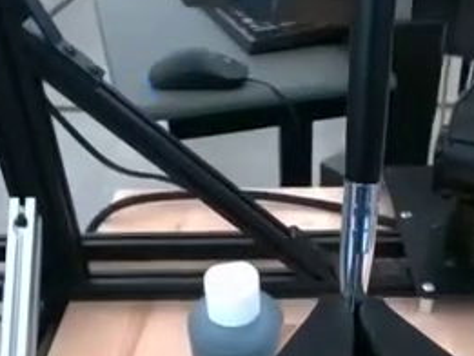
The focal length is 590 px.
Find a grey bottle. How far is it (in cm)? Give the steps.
Position in the image: (237, 316)
Endpoints: (191, 348), (281, 335)
Apparent size = √((281 - 191)² + (348 - 335)²) = 91 px
Real size ≈ 4.6 cm
Distance = focal length · real size / apparent size = 590 · 4.6 / 91 = 29.8 cm
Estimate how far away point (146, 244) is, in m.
0.55
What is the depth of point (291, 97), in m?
0.72
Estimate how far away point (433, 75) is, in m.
0.77
